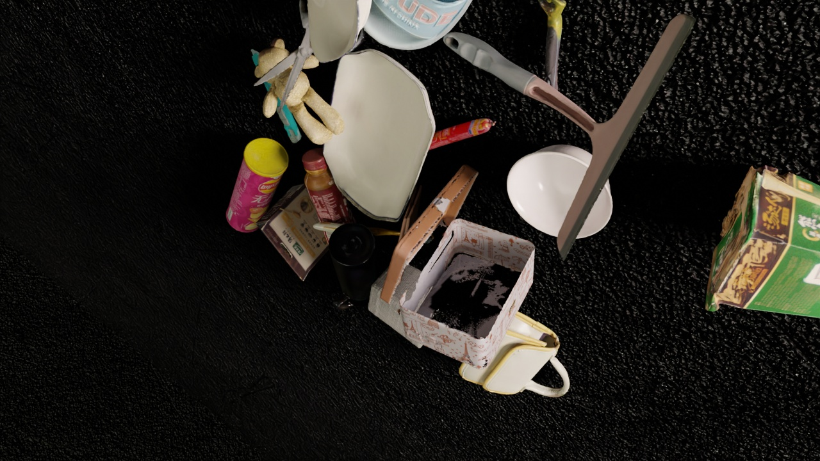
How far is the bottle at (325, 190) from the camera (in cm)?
93.1
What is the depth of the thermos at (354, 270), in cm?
95.6
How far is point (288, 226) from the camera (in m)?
0.951
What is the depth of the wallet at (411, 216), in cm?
83.0
